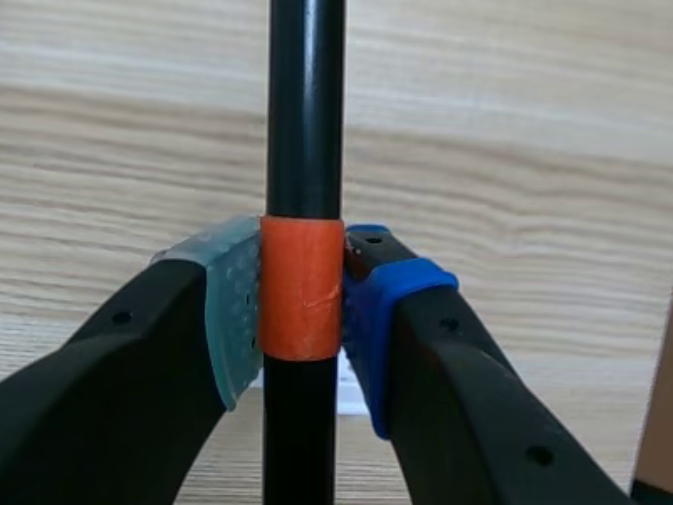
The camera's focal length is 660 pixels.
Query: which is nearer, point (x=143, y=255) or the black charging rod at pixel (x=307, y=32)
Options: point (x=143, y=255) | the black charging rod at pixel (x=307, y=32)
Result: the black charging rod at pixel (x=307, y=32)
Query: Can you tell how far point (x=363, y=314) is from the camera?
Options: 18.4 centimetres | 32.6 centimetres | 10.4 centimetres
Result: 10.4 centimetres
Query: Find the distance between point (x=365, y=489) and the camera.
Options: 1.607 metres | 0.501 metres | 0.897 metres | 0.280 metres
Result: 0.280 metres
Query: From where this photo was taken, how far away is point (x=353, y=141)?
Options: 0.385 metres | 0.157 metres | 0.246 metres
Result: 0.246 metres
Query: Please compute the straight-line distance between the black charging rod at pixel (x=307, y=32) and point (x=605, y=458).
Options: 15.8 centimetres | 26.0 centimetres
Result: 26.0 centimetres
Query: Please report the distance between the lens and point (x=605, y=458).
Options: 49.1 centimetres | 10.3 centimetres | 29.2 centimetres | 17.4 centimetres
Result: 29.2 centimetres
